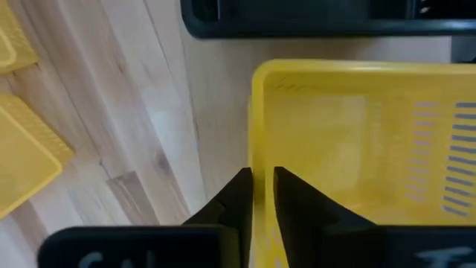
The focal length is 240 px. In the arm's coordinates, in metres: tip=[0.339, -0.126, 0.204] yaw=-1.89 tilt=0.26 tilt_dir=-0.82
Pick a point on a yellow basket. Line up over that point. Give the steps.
Yellow basket: pixel (35, 153)
Going straight down, the gripper lands at: (228, 131)
Offset right in the picture ≈ -0.236 m
Offset up in the picture ≈ -0.022 m
Picture right, in the arm's axes = (cos(yaw), sin(yaw)) = (cos(-1.89), sin(-1.89)) = (-0.314, -0.949)
Picture up, in the arm's axes = (-sin(yaw), cos(yaw)) = (0.949, -0.314)
Move = offset right · picture right + offset up · picture up = -0.236 · (-0.314, -0.949) + (-0.022) · (0.949, -0.314) = (0.053, 0.231) m
Target = tip + move = (0.339, -0.126) + (0.053, 0.231) = (0.392, 0.105) m
Length of the move = √(0.053² + 0.231²) = 0.237 m
Already lined up (within 0.02 m)? 0.237 ≥ 0.02, so no
